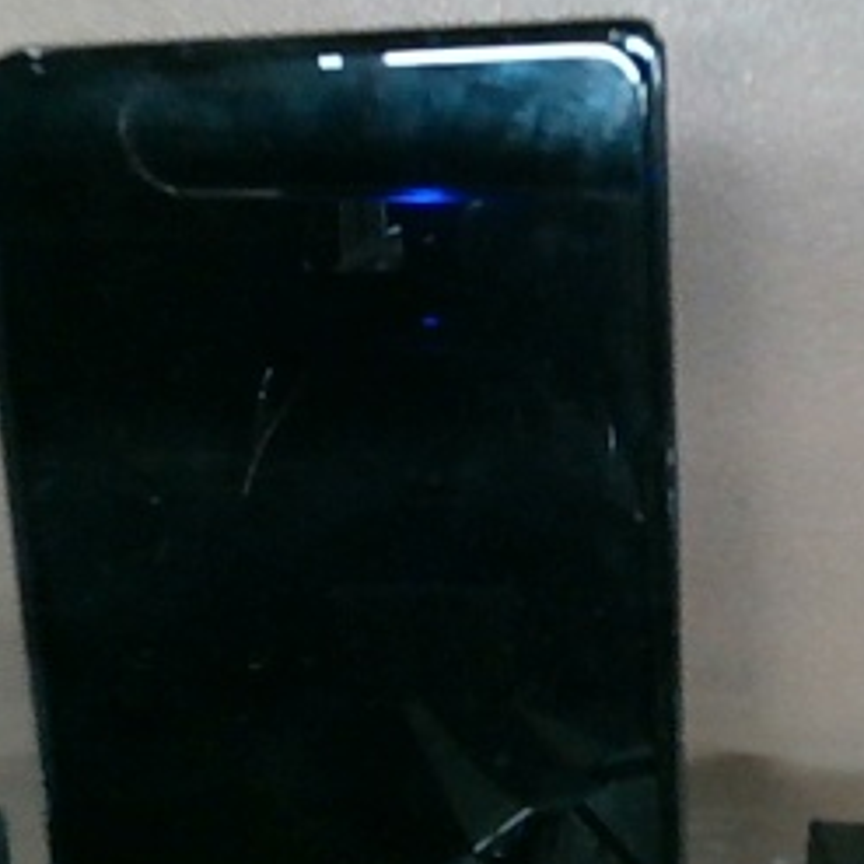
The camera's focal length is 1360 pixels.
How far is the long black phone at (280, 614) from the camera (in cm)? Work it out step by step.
True size ≈ 6.8 cm
Opposite edges: (26, 622), (677, 603)
Apparent size = √((677 − 26)² + (622 − 603)²) = 651 px
Depth = focal length × true size / apparent size = 1360 × 6.8 / 651 = 14.2 cm
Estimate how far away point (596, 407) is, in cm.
13.5
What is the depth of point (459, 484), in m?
0.14
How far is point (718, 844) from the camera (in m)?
0.17
